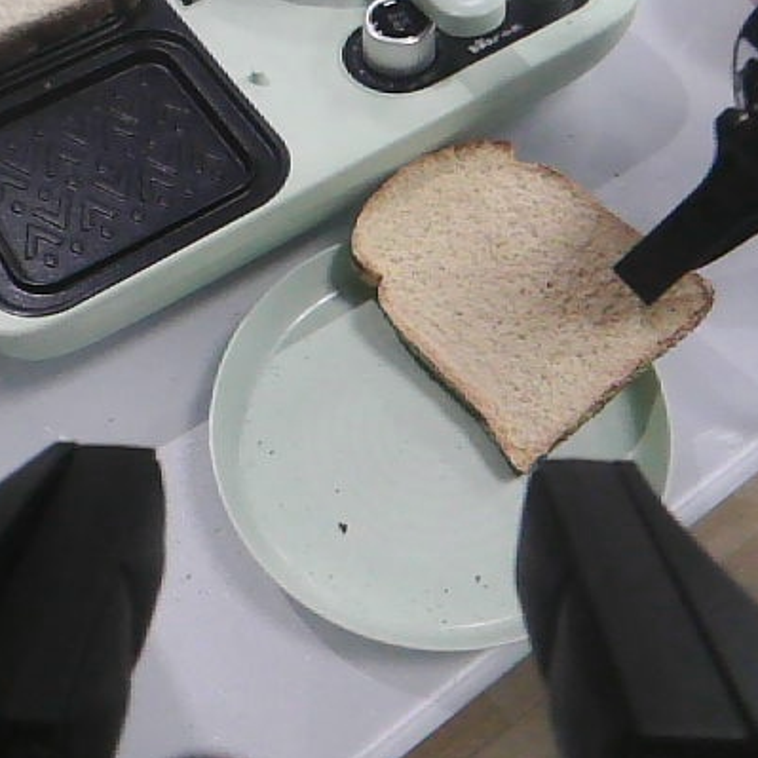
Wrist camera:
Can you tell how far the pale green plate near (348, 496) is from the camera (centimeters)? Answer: Approximately 38.1 centimeters
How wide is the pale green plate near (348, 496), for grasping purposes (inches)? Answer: Approximately 4.3 inches
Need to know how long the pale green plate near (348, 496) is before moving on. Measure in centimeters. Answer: Approximately 16.4 centimeters
